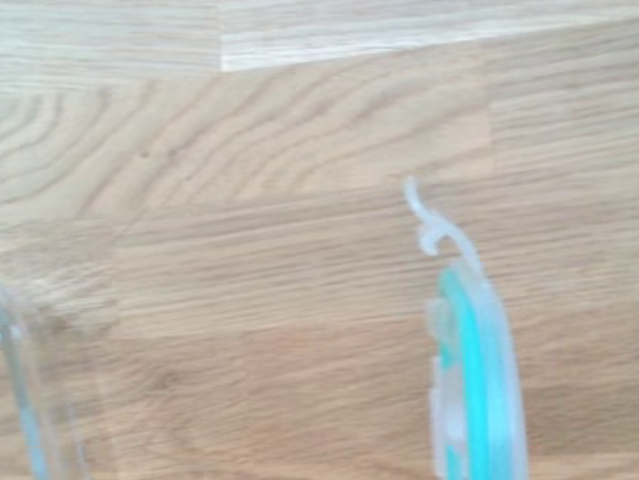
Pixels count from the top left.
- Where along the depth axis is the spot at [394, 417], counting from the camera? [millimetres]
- It's 316mm away.
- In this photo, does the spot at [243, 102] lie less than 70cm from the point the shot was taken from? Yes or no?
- Yes.
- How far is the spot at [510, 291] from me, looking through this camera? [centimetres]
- 31.2cm or so.
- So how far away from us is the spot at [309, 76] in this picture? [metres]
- Depth: 0.331m.
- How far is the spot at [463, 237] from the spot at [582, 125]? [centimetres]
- I'd say 5.8cm.
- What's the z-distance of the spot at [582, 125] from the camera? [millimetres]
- 311mm.
